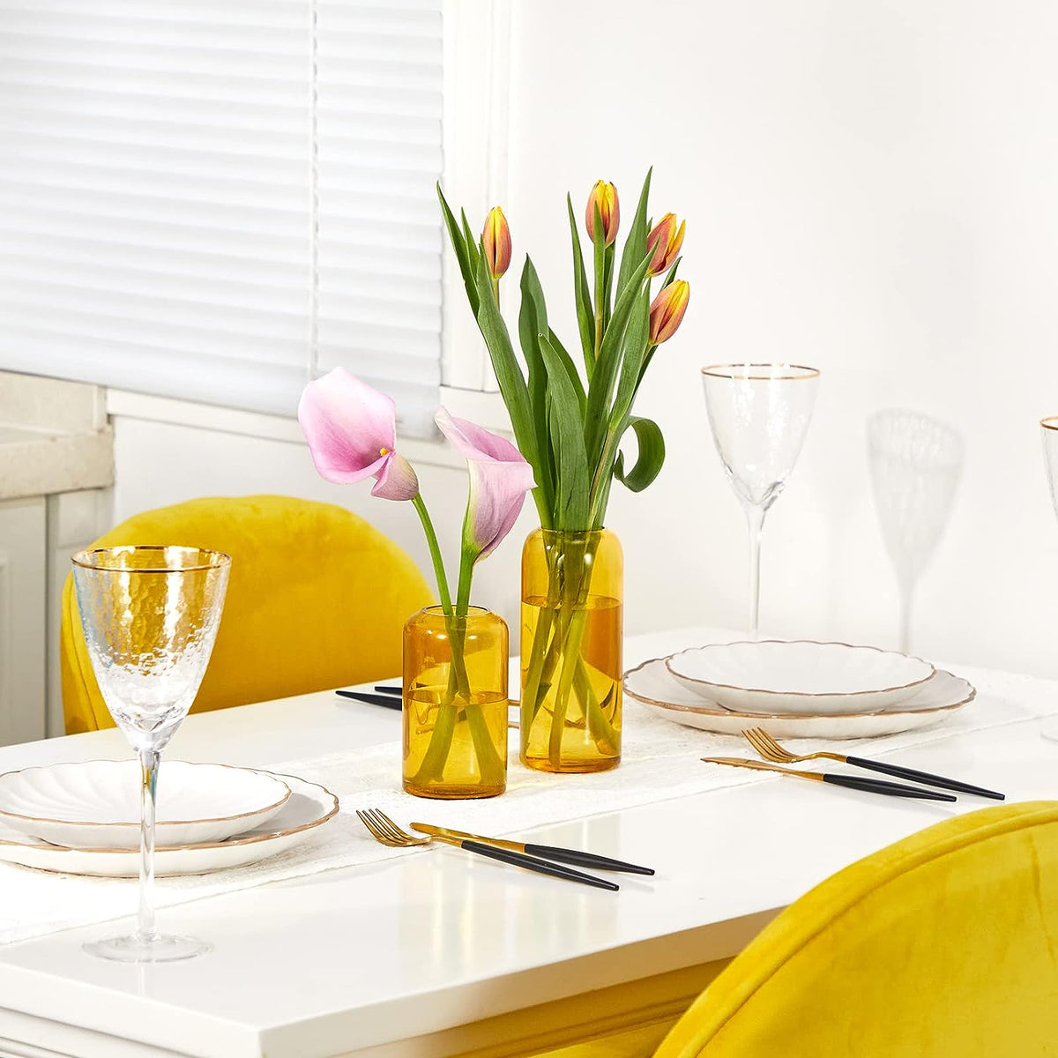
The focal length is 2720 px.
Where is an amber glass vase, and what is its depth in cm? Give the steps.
Location: (571, 650)
Endpoints: (571, 533), (571, 771)
Span in the image = 771 - 533 = 238 px
True span: about 16.7 cm
Distance = focal length * true span / span in the image = 2720 * 16.7 / 238 = 190.9 cm
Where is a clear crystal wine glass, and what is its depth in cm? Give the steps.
Location: (149, 682)
Endpoints: (146, 962), (149, 549)
Span in the image = sqrt((149 - 146)^2 + (962 - 549)^2) = 413 px
True span: about 23.4 cm
Distance = focal length * true span / span in the image = 2720 * 23.4 / 413 = 154.1 cm
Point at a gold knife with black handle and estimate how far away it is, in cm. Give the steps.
Location: (539, 851)
Endpoints: (412, 825), (652, 872)
Span in the image = sqrt((652 - 412)^2 + (872 - 825)^2) = 245 px
True span: about 15.3 cm
Distance = focal length * true span / span in the image = 2720 * 15.3 / 245 = 169.9 cm
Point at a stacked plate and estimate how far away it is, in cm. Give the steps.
Location: (799, 689)
Endpoints: (624, 683), (973, 696)
Span in the image = sqrt((973 - 624)^2 + (696 - 683)^2) = 349 px
True span: about 27.1 cm
Distance = focal length * true span / span in the image = 2720 * 27.1 / 349 = 211.2 cm
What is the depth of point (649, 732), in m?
2.042
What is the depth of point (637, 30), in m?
2.600
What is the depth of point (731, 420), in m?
2.252
